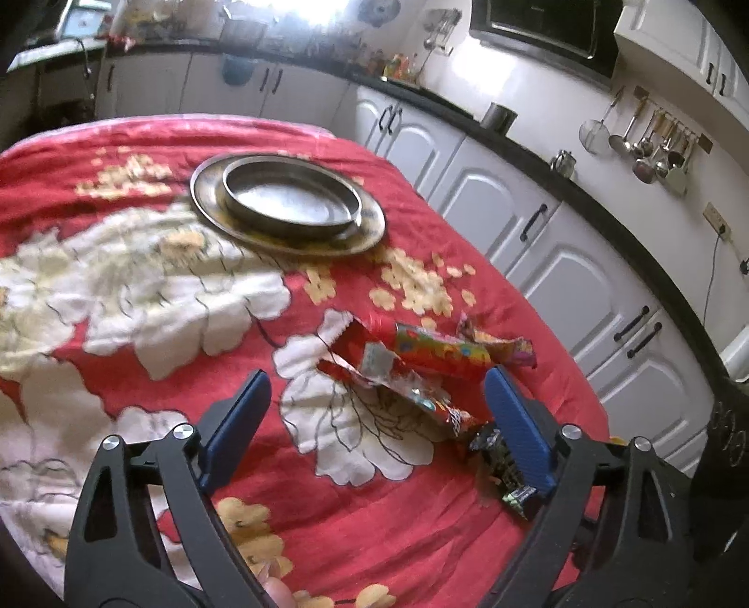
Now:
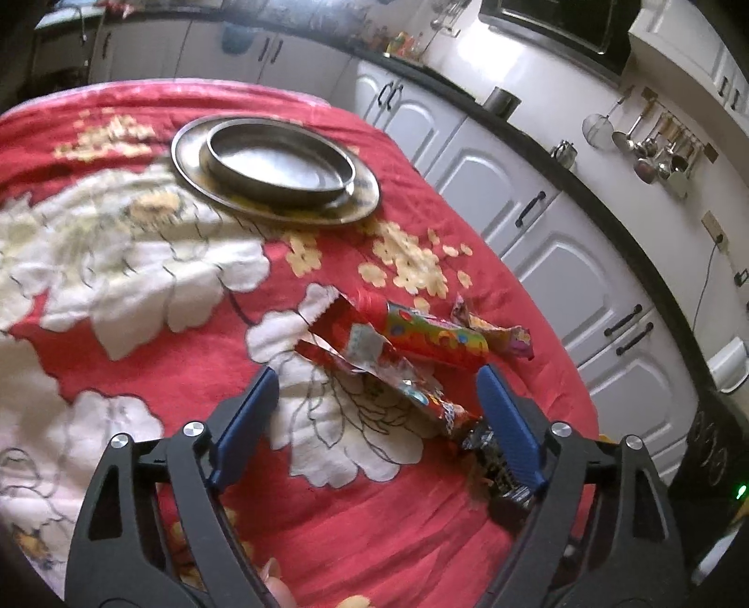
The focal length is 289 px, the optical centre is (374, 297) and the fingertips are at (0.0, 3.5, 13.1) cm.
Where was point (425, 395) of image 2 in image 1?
[433, 402]
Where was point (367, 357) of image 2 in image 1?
[380, 371]
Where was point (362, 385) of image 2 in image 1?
[377, 396]
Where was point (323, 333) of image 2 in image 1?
[340, 352]
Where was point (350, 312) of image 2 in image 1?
[363, 333]
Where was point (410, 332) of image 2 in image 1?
[417, 348]
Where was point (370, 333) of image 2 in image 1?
[381, 350]
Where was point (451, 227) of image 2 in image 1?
[454, 248]
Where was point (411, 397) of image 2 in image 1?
[420, 404]
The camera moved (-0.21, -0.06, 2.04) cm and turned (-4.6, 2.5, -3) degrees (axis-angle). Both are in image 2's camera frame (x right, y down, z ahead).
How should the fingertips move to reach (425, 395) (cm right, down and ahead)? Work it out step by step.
Match in image 1: (433, 402)
Lens distortion: too large to triangulate
Estimated depth ≈ 13.0 cm
Right of the camera ≈ 2.4 cm
Down from the camera ≈ 4.6 cm
From the fingertips = (right, down, depth) − fingertips = (2.4, 4.6, 13.0) − (0.0, 3.5, 13.1) = (2.4, 1.1, -0.1) cm
Would closing now pinch that exact spot? maybe
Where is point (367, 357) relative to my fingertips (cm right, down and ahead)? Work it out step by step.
Match in image 1: (380, 371)
Lens distortion: too large to triangulate
Estimated depth ≈ 12.9 cm
Right of the camera = (x − centre x) × depth / focal length = (367 − 374) × 12.9 / 289 = -0.3 cm
Down from the camera = (y − centre y) × depth / focal length = (357 − 297) × 12.9 / 289 = 2.7 cm
From the fingertips = (right, down, depth) − fingertips = (-0.3, 2.7, 12.9) − (0.0, 3.5, 13.1) = (-0.3, -0.8, -0.2) cm
Would closing now pinch that exact spot? yes
